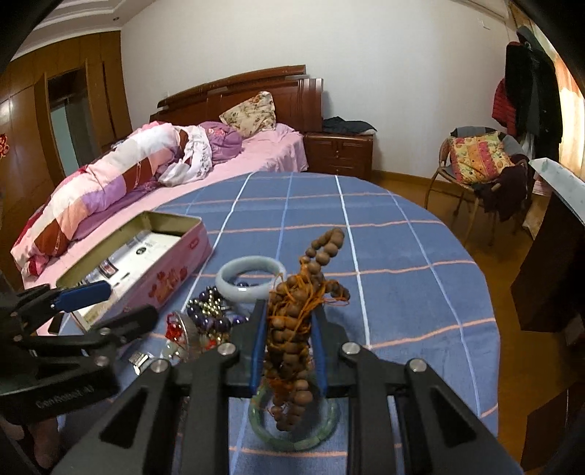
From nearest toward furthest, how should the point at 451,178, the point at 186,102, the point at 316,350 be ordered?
the point at 316,350 < the point at 451,178 < the point at 186,102

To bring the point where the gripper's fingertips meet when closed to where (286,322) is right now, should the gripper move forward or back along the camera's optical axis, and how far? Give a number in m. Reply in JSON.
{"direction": "back", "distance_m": 0.019}

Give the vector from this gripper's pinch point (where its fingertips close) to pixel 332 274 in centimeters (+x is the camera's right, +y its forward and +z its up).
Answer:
(5.0, 10.7, 1.1)

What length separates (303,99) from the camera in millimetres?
1478

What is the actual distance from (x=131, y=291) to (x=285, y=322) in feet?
0.521

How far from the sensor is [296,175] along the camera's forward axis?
44.4cm

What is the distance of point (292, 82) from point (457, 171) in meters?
1.406

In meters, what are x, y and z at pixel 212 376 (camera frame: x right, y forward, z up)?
(-0.023, 0.061, -0.041)

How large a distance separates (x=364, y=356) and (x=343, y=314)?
12.8 centimetres

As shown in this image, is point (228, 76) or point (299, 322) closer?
point (299, 322)

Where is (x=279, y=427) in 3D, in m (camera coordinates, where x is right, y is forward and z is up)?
(-0.003, 0.103, -0.106)

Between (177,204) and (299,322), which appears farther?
(177,204)

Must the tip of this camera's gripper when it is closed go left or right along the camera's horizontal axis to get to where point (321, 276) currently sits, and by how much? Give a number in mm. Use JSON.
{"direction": "right", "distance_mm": 18}

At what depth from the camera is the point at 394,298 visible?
0.647 feet

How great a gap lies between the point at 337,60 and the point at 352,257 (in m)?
1.964

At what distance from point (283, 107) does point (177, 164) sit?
108.6 centimetres

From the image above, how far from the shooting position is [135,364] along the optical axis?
0.156m

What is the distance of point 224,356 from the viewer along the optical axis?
0.236ft

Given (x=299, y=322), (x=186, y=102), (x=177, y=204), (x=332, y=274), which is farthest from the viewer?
(x=186, y=102)

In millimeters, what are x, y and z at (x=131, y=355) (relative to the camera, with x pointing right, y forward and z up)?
(-151, 165, -104)

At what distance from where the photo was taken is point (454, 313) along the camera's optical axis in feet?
0.530

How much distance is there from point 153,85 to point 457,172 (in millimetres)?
3181

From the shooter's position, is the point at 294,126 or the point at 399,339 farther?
the point at 294,126

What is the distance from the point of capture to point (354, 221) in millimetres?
304

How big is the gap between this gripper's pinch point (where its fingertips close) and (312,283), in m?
0.027

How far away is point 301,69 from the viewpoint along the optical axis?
140.3 cm

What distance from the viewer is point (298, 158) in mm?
1489
